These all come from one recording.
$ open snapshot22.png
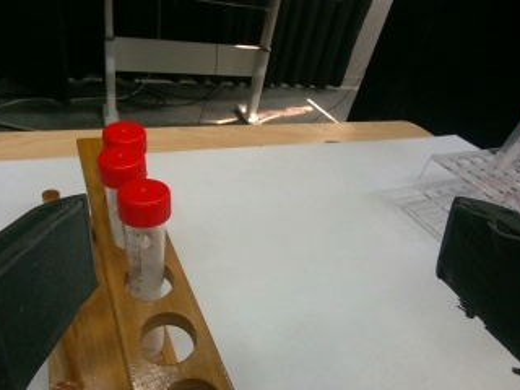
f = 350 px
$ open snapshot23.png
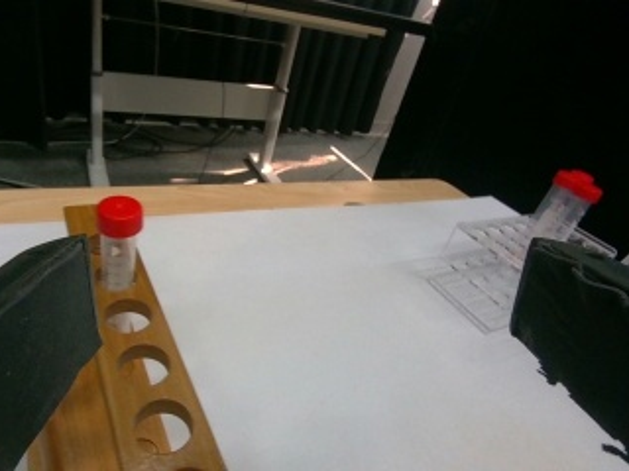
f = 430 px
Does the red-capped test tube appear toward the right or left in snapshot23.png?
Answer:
left
